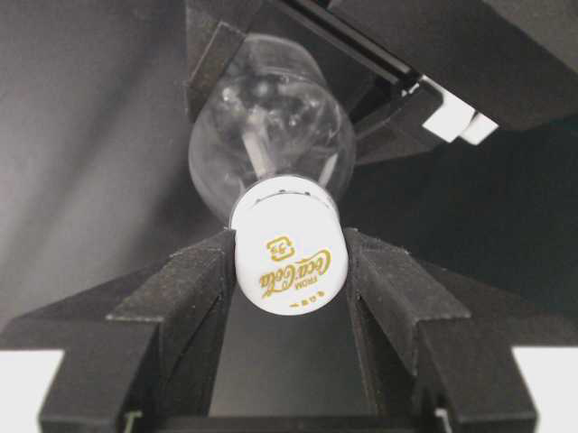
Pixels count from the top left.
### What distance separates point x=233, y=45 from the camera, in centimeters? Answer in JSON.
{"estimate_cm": 21.1}

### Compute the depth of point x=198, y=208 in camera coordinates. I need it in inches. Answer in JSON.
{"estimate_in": 13.7}

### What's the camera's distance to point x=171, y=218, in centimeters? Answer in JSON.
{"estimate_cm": 34.9}

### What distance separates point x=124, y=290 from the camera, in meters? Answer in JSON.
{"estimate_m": 0.102}

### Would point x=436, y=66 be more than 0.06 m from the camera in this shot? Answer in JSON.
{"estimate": true}

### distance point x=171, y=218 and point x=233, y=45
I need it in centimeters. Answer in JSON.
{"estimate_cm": 15.8}

